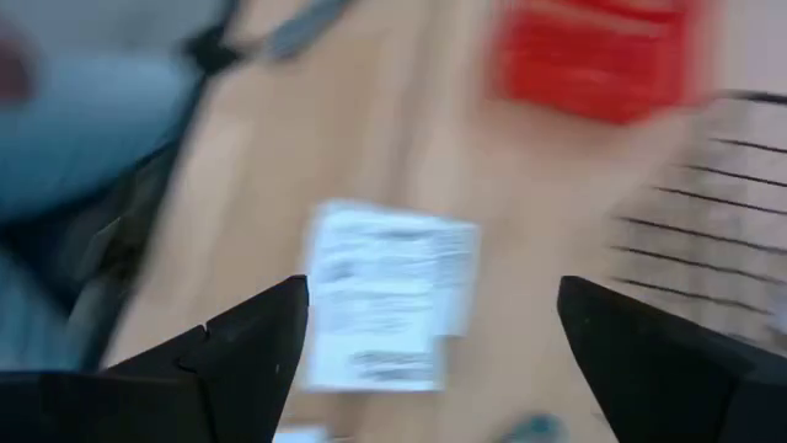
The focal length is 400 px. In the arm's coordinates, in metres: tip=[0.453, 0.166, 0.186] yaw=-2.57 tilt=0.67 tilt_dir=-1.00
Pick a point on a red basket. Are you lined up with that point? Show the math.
Red basket: at (588, 54)
Going straight down, the gripper lands at: (410, 325)
Offset right in the picture ≈ 0.135 m
Offset up in the picture ≈ 0.196 m
Picture right, in the arm's axes = (cos(yaw), sin(yaw)) = (cos(-2.57), sin(-2.57)) = (-0.841, -0.541)
Picture up, in the arm's axes = (-sin(yaw), cos(yaw)) = (0.541, -0.841)
Move = offset right × picture right + offset up × picture up = 0.135 × (-0.841, -0.541) + 0.196 × (0.541, -0.841) = (-0.007, -0.238) m
Goal = tip + move = (0.453, 0.166) + (-0.007, -0.238) = (0.446, -0.072) m
Distance to move = √((-0.007)² + (-0.238)²) = 0.238 m
Lined up (within 0.02 m)? 0.238 ≥ 0.02, so no
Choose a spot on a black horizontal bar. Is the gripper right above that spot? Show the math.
Black horizontal bar: at (722, 302)
Going straight down, the gripper lands at: (410, 325)
Offset right in the picture ≈ 0.235 m
Offset up in the picture ≈ 0.020 m
Picture right, in the arm's axes = (cos(yaw), sin(yaw)) = (cos(-2.57), sin(-2.57)) = (-0.841, -0.541)
Picture up, in the arm's axes = (-sin(yaw), cos(yaw)) = (0.541, -0.841)
Move = offset right × picture right + offset up × picture up = 0.235 × (-0.841, -0.541) + 0.020 × (0.541, -0.841) = (-0.187, -0.144) m
Goal = tip + move = (0.453, 0.166) + (-0.187, -0.144) = (0.266, 0.022) m
Distance to move = √((-0.187)² + (-0.144)²) = 0.236 m
Lined up (within 0.02 m)? 0.236 ≥ 0.02, so no
